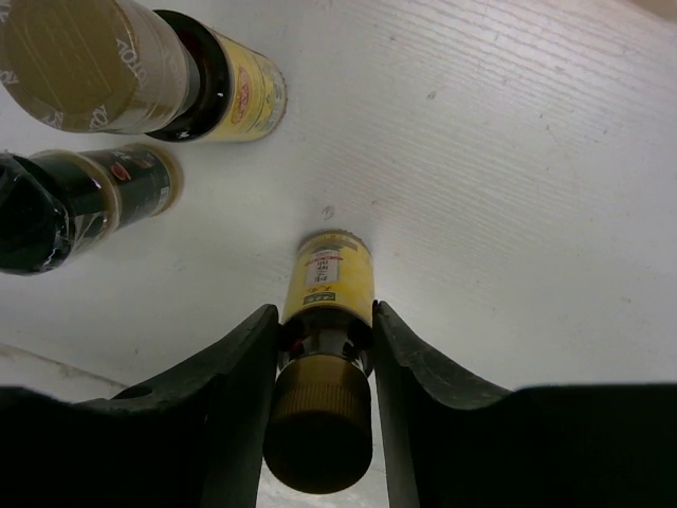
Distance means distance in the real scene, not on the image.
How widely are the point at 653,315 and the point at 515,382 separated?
0.09 meters

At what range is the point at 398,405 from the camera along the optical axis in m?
0.08

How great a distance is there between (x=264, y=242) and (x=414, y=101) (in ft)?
0.37

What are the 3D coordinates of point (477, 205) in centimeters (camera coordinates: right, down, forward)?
(7.7, -2.9, 23.6)

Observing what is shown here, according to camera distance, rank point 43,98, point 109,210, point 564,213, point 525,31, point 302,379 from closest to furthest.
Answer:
1. point 43,98
2. point 302,379
3. point 109,210
4. point 525,31
5. point 564,213

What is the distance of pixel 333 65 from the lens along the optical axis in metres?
0.21

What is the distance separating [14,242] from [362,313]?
0.12 meters

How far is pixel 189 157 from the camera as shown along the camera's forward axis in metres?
0.23

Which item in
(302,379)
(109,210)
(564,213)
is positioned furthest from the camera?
(564,213)

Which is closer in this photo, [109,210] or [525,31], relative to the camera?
[109,210]

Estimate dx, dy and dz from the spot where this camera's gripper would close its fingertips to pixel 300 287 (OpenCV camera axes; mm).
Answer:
(-10, -7, 15)

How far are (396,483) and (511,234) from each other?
0.18 meters

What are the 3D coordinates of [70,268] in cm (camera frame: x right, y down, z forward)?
(-16.5, 0.7, 25.3)

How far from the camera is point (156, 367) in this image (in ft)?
0.90

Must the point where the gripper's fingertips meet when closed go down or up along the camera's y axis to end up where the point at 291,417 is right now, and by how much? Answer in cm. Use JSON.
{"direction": "down", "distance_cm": 1.9}

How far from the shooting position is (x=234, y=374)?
0.09m

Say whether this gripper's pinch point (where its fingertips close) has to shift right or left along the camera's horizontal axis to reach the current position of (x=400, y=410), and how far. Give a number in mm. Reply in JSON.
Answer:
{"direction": "right", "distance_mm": 17}

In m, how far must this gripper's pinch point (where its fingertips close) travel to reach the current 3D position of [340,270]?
0.03

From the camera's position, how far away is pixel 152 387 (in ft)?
0.25

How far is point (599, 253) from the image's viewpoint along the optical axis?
243mm

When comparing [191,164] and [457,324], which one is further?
[457,324]

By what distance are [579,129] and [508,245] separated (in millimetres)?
72

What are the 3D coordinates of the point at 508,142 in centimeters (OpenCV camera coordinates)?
(9.1, -6.2, 22.5)

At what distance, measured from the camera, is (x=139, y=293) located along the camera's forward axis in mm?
256

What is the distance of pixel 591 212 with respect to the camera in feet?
0.77

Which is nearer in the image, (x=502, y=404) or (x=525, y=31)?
(x=502, y=404)

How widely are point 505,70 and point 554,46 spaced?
27 millimetres
